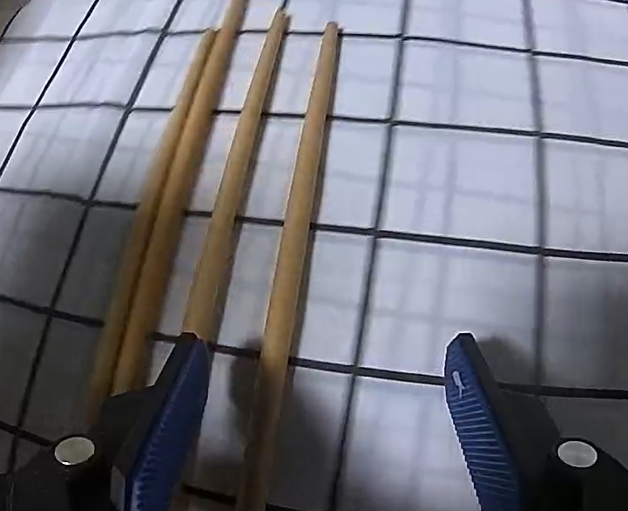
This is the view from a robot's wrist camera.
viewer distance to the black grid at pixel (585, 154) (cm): 14.8
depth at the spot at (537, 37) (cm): 17.0
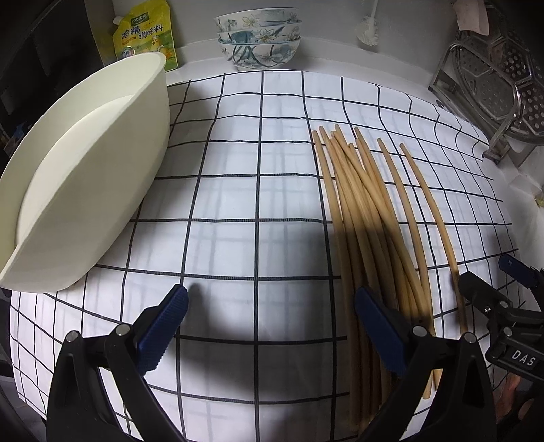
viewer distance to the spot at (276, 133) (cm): 17.7
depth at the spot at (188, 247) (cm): 12.9
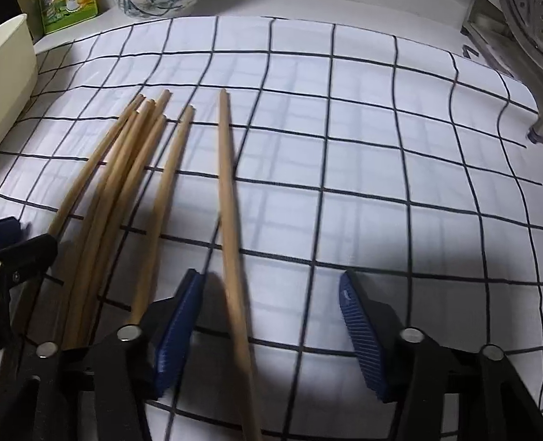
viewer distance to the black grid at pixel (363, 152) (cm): 15.9
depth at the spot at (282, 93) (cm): 18.5
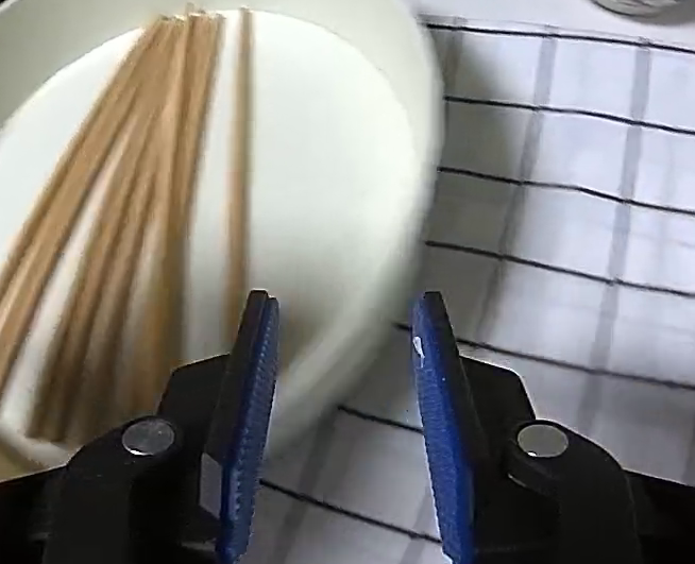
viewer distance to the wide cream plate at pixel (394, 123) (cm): 28.0
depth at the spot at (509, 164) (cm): 28.4
